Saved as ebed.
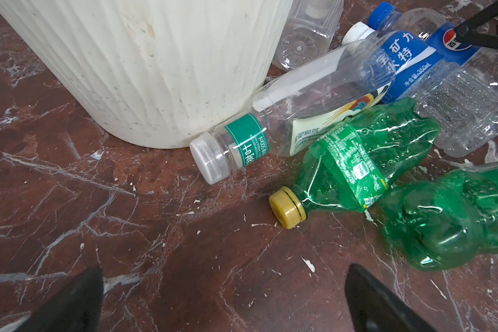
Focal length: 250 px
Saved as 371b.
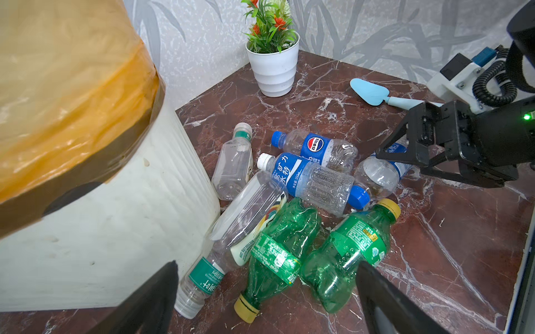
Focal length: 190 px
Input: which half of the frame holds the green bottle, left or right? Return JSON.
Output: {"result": "right"}
